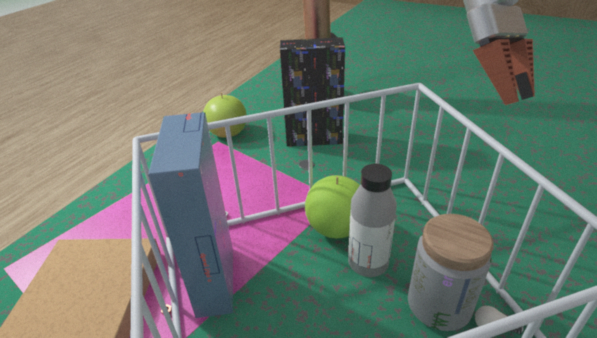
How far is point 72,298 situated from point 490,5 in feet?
1.859

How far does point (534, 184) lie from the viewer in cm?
57.9

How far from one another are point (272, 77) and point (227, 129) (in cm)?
47.0

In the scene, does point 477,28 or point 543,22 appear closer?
point 477,28

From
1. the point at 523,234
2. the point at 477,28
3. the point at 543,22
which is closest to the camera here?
the point at 523,234

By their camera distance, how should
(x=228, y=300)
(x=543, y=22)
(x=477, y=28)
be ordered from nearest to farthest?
(x=228, y=300), (x=477, y=28), (x=543, y=22)

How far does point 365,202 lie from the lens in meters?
0.408

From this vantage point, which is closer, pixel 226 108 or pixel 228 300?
pixel 228 300

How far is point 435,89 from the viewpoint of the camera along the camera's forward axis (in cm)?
81.9

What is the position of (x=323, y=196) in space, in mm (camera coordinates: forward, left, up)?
(475, -29, -31)

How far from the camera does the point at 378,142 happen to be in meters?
0.532

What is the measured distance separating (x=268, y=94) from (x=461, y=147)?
1.258 feet

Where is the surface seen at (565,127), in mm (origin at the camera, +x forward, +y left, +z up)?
(692, -449, 70)

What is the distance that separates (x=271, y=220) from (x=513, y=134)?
43.5 centimetres

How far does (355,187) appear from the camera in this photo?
1.589 feet

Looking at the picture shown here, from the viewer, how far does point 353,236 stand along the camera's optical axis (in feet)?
1.446

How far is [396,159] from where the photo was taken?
0.639 m

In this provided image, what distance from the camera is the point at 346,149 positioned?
0.521m

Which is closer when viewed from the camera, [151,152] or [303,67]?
[303,67]

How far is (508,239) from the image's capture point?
0.500 meters

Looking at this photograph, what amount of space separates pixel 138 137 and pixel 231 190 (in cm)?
19.2

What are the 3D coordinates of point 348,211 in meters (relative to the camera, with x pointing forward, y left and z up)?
(0.468, -0.056, -0.048)

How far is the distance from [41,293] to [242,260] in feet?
0.696
